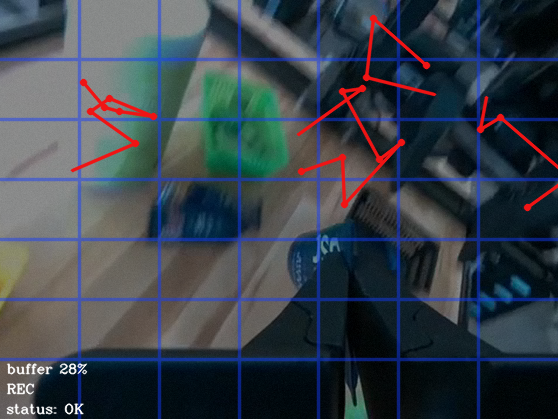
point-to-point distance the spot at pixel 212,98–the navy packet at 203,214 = 8.1in.
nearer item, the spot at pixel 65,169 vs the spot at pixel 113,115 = The spot at pixel 113,115.
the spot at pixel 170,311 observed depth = 15.8in.
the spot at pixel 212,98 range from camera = 22.6in.
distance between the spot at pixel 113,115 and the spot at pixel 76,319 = 7.5in.
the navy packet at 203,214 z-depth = 18.1in.
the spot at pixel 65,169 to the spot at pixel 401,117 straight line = 14.5in.
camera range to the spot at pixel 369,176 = 27.1in.
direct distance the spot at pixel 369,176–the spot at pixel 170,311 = 17.1in.
